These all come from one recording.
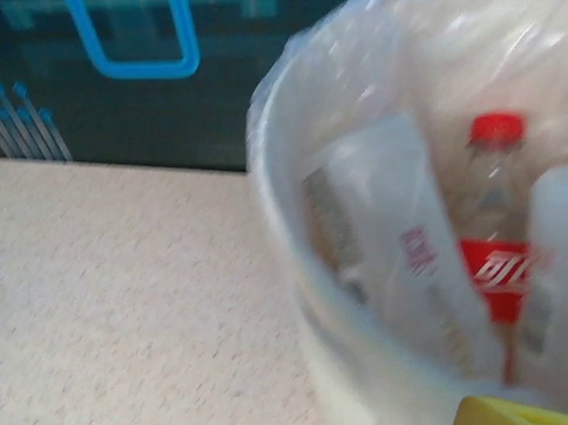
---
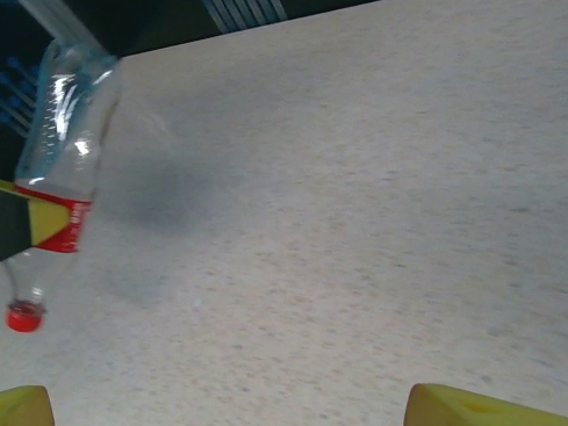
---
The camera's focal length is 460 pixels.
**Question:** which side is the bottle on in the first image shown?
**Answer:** Right.

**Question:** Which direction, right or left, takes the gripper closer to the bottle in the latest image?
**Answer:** Left.

